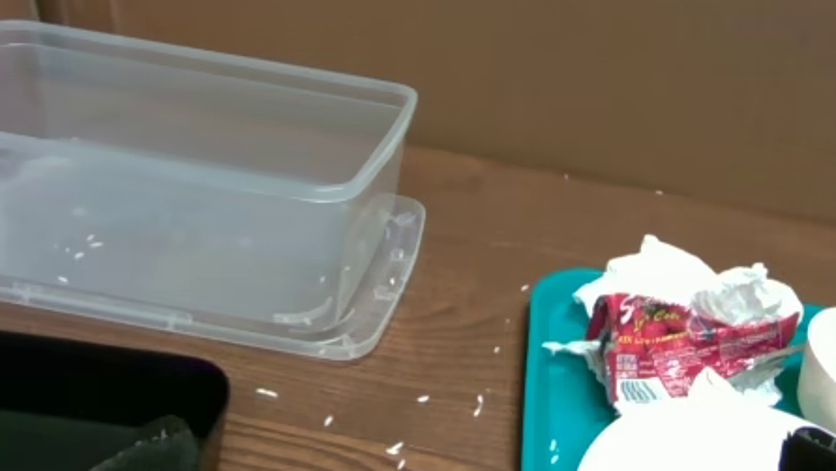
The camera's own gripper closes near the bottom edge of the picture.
1. Looking down the gripper's axis, how far ahead of the tips is the red wrapper? (in cm) A rough figure will do. Return JSON.
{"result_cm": 21}
2. What's the left-right separation from the fingertips to the red wrapper? (in cm) A rough figure will do. Return JSON. Count right as positive.
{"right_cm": 9}
